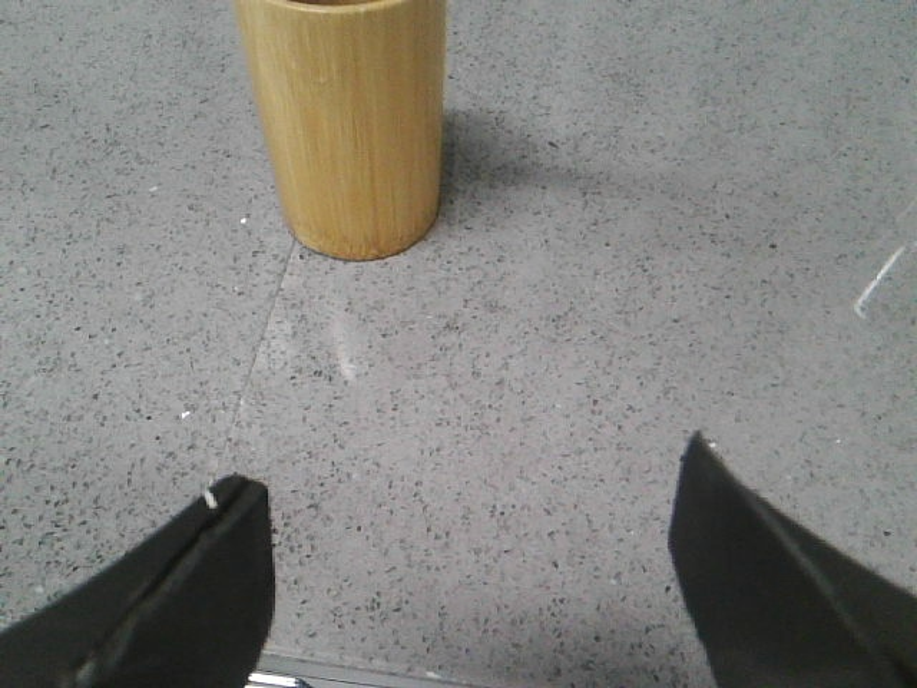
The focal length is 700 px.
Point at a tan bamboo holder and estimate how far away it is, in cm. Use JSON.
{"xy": [346, 72], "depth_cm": 25.5}
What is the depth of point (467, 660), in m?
0.25
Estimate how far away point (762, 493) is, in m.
0.28
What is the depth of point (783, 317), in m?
0.33
